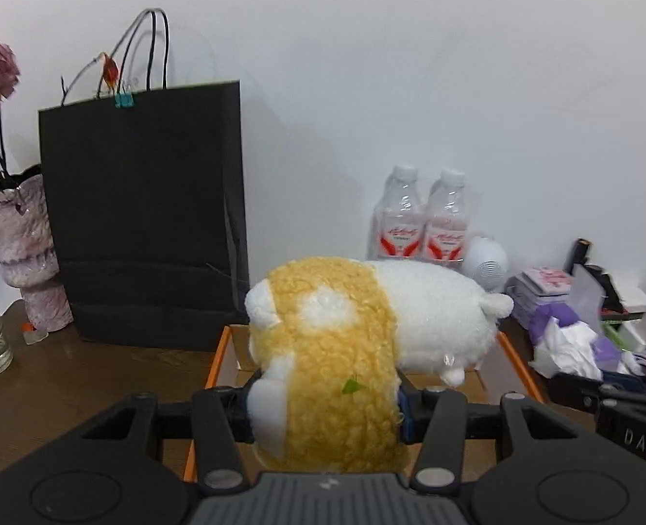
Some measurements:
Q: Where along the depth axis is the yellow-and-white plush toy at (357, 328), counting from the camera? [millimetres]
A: approx. 121 millimeters
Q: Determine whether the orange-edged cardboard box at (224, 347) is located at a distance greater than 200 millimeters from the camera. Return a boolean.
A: true
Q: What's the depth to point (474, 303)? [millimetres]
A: approx. 147 millimeters
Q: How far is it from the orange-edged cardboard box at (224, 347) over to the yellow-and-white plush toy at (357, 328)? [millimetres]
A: approx. 279 millimeters
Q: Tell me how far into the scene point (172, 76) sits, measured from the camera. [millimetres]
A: approx. 403 millimeters
